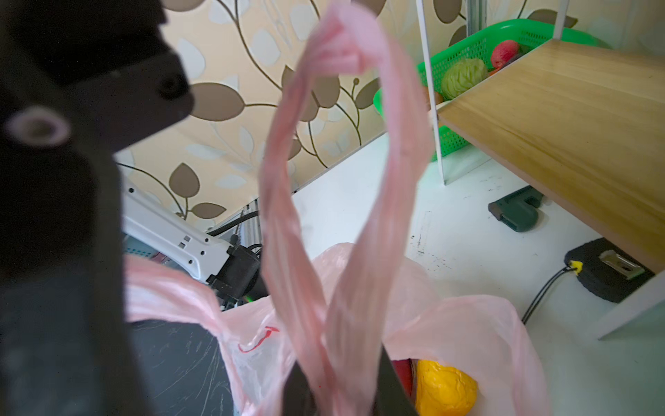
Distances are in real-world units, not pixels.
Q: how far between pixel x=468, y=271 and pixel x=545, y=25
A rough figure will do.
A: Roughly 51 centimetres.
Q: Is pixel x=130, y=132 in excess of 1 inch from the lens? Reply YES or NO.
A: YES.
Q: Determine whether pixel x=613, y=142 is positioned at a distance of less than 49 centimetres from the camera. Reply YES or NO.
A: YES.
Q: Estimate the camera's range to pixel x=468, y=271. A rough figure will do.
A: Somewhere near 36 centimetres.
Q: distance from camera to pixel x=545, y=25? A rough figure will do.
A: Its depth is about 48 centimetres.
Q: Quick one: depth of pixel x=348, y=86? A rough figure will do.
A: Somewhere near 63 centimetres.
